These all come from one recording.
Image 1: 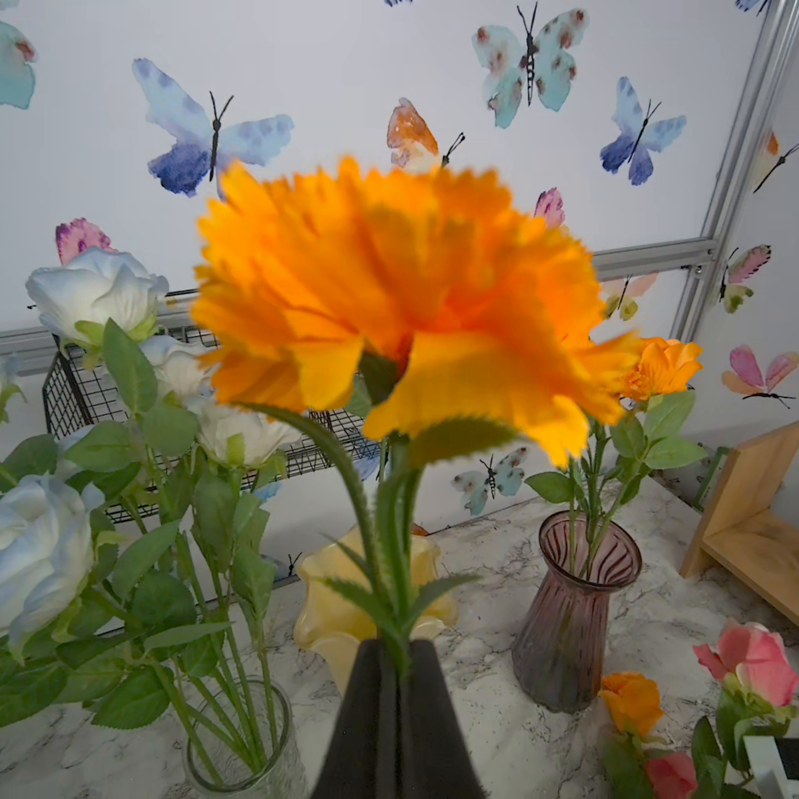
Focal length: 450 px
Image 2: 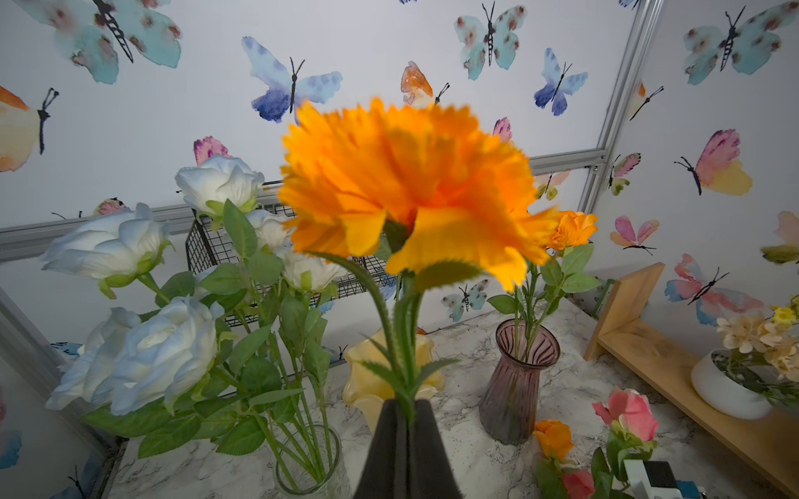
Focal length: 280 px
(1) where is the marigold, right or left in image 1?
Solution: Right
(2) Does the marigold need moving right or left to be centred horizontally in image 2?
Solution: Left
